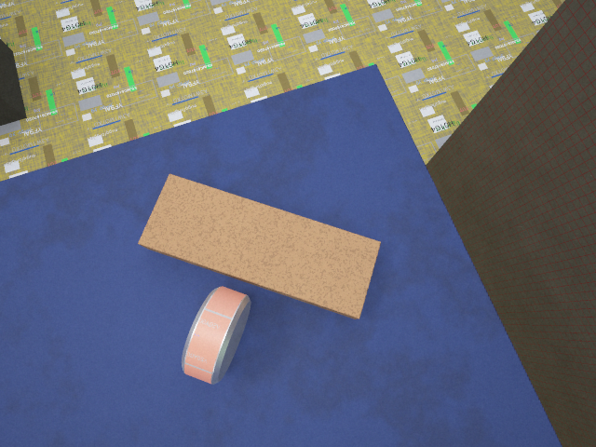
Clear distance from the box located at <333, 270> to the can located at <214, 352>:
15mm
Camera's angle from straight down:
15 degrees
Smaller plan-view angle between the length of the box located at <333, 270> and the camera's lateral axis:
18 degrees
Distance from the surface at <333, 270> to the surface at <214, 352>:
141mm
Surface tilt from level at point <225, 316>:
26 degrees
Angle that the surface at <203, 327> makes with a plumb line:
84 degrees
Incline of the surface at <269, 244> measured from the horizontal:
0 degrees
